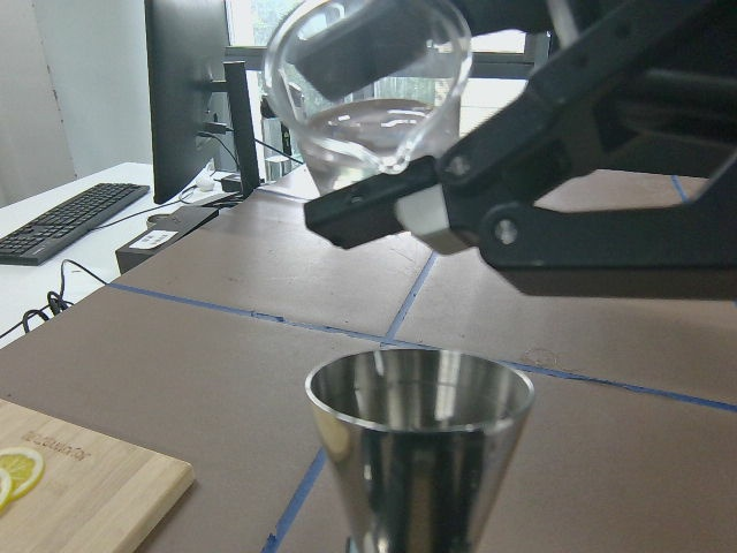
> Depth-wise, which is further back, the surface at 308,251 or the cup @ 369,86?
the surface at 308,251
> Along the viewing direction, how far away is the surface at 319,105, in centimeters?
14.5 cm
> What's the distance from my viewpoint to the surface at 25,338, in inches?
24.1 in
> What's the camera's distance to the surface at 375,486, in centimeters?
19.3 cm
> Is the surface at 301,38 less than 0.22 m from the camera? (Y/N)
Y
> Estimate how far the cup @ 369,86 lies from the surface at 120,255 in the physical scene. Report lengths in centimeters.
87.4 cm
